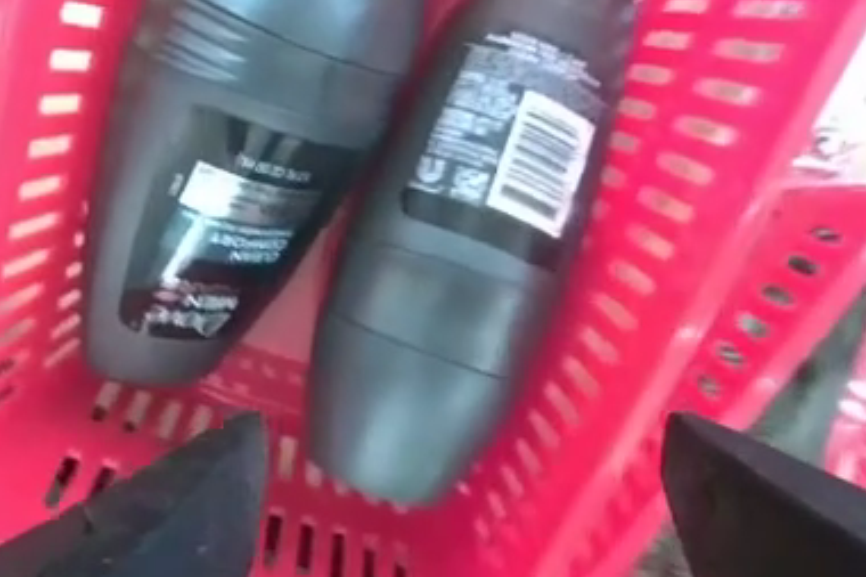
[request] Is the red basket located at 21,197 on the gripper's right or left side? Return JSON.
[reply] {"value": "left"}
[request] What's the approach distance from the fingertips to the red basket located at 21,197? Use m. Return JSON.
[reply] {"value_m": 0.017}
